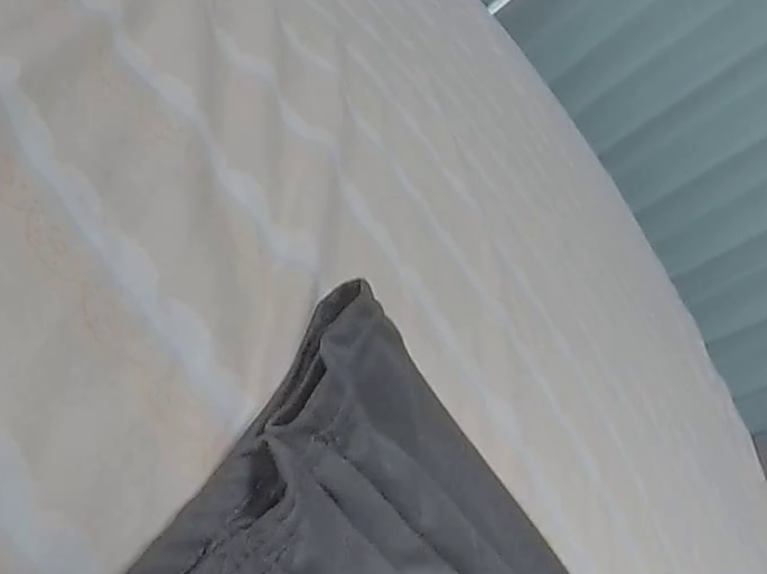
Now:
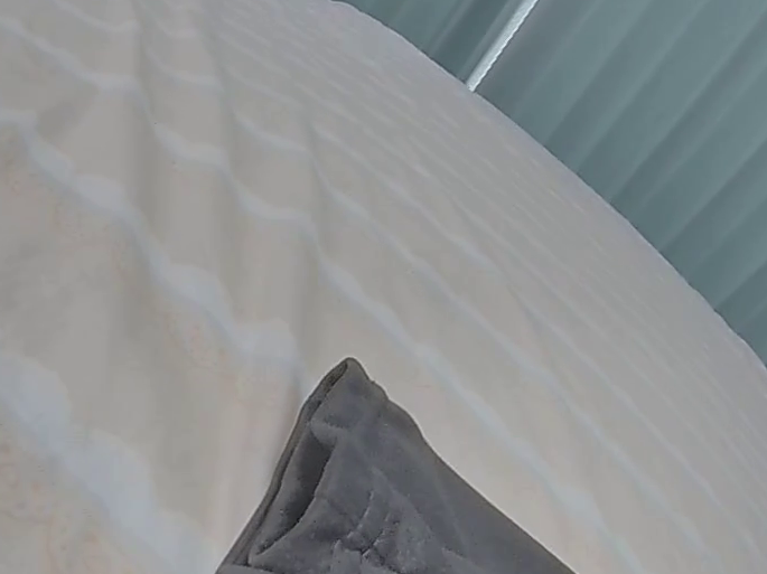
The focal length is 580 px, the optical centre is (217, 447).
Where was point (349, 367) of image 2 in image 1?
[360, 287]
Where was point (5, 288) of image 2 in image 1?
[106, 173]
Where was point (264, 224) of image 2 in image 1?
[299, 142]
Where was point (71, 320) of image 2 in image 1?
[155, 208]
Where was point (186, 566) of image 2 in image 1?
[232, 410]
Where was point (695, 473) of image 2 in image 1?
[608, 418]
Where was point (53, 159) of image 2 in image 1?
[135, 55]
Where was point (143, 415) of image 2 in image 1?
[207, 293]
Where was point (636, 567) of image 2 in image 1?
[539, 477]
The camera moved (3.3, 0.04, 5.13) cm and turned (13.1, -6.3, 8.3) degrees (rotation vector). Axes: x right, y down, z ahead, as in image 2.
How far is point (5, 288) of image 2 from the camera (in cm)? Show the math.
In image 1: (106, 173)
Lens distortion: too large to triangulate
Estimated depth ≈ 15.4 cm
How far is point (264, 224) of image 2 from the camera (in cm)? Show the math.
In image 1: (299, 142)
Lens distortion: too large to triangulate
Estimated depth ≈ 23.4 cm
